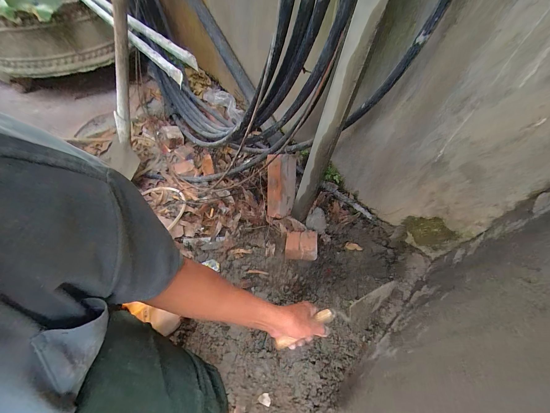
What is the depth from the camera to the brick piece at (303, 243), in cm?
72.8
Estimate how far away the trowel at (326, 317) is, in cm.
49.9
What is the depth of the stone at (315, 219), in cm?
77.3
